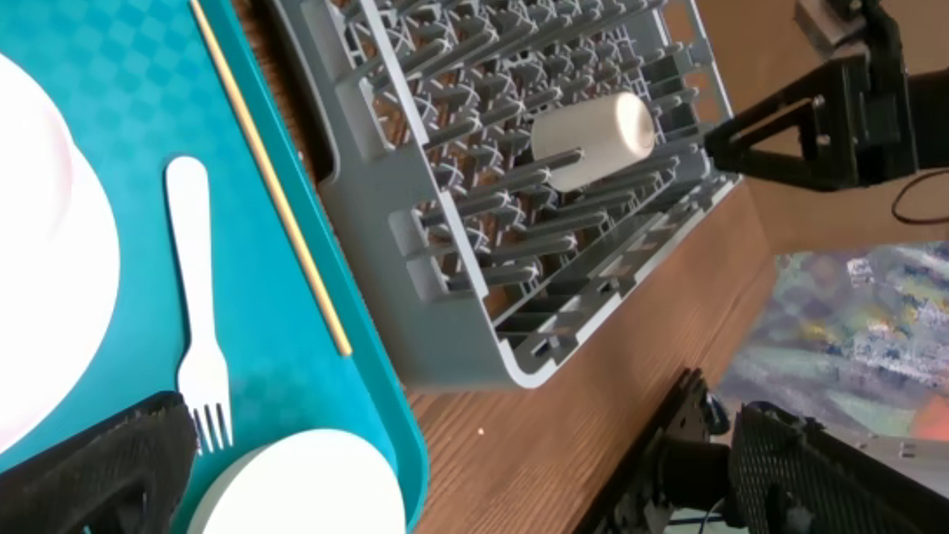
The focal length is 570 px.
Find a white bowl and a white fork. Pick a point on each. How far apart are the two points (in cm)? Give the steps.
White bowl: pixel (297, 491), depth ≈ 29.4 cm
White fork: pixel (191, 299), depth ≈ 30.4 cm
Offset across the image ≈ 11.6 cm
Depth offset = 30.4 - 29.4 = 1.0 cm
Straight-line distance = √(offset across the image² + depth offset²) = √(11.6² + 1.0²) = 11.6 cm
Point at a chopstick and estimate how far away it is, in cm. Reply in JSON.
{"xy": [269, 177], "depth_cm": 35.1}
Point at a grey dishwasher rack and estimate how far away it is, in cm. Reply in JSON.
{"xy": [480, 308], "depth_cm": 33.0}
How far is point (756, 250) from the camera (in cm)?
88.7
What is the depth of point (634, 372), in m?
0.60
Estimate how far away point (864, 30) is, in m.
0.33
